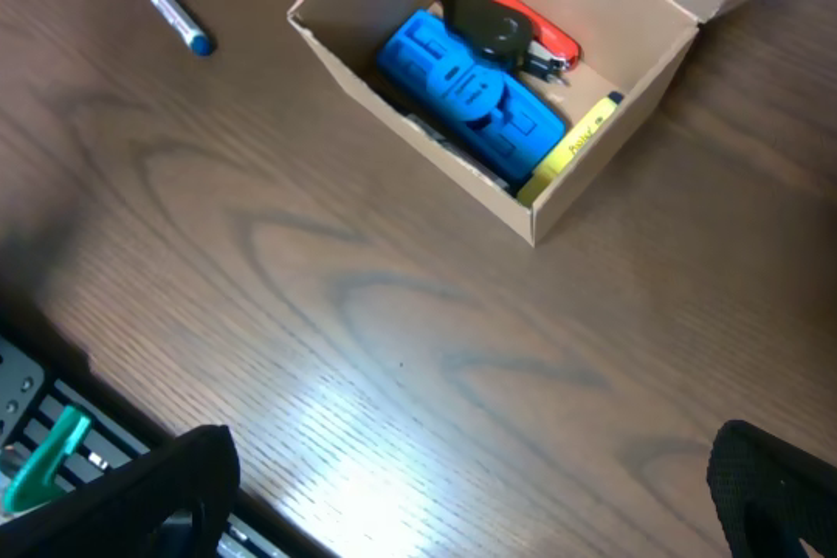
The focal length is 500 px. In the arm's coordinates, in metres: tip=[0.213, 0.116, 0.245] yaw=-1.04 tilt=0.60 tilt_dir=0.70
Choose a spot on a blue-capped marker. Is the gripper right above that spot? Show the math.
Blue-capped marker: at (191, 33)
Where the gripper would land: (513, 386)
Error right in the image ≈ -0.252 m
Error up in the image ≈ 0.274 m
Image right, in the arm's axes = (cos(yaw), sin(yaw)) = (cos(-1.04), sin(-1.04)) = (0.506, -0.862)
Image up, in the arm's axes = (-sin(yaw), cos(yaw)) = (0.862, 0.506)
Move = error right · image right + error up · image up = -0.252 · (0.506, -0.862) + 0.274 · (0.862, 0.506) = (0.109, 0.356) m
New position = tip + move = (0.213, 0.116) + (0.109, 0.356) = (0.322, 0.472) m
Distance to move = √(0.109² + 0.356²) = 0.372 m
Lined up (within 0.02 m)? 0.372 ≥ 0.02, so no
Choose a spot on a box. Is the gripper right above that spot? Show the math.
Box: at (633, 33)
Where the gripper would land: (513, 386)
Error right in the image ≈ 0.078 m
Error up in the image ≈ 0.218 m
Image right, in the arm's axes = (cos(yaw), sin(yaw)) = (cos(-1.04), sin(-1.04)) = (0.506, -0.862)
Image up, in the arm's axes = (-sin(yaw), cos(yaw)) = (0.862, 0.506)
Move = error right · image right + error up · image up = 0.078 · (0.506, -0.862) + 0.218 · (0.862, 0.506) = (0.227, 0.043) m
New position = tip + move = (0.213, 0.116) + (0.227, 0.043) = (0.440, 0.159) m
Distance to move = √(0.227² + 0.043²) = 0.231 m
Lined up (within 0.02 m)? 0.231 ≥ 0.02, so no
